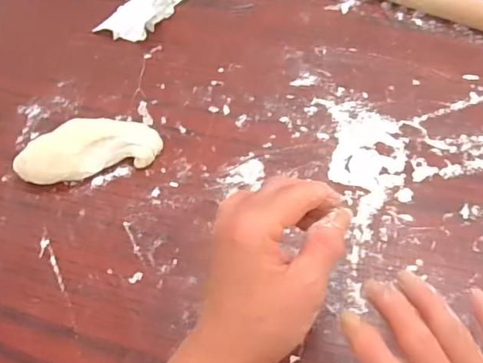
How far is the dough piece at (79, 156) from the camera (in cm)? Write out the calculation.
Edge pixels: (12, 165), (159, 134)
Real span ≈ 12.3 cm
Span in pixels = √((159 - 12)² + (165 - 134)²) = 150 px
Focal length ≈ 500 px
Distance from the camera = focal length × real span / span in pixels = 500 × 12.3 / 150 = 41.0 cm
